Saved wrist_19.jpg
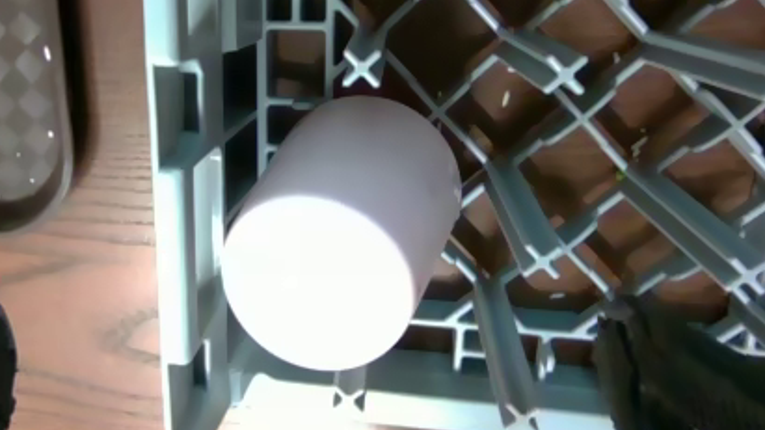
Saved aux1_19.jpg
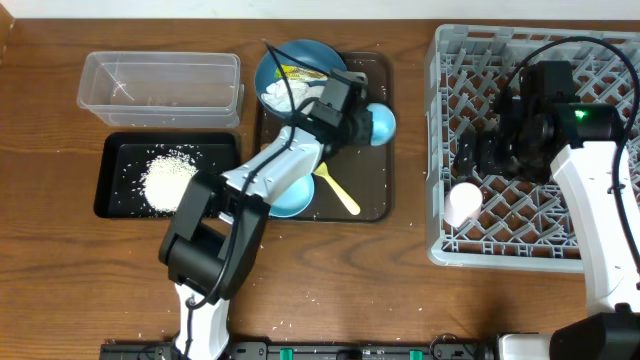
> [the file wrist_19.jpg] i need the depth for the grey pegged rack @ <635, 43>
Roughly 23.2 centimetres
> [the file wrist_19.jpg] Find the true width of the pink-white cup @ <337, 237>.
Roughly 5.8 centimetres
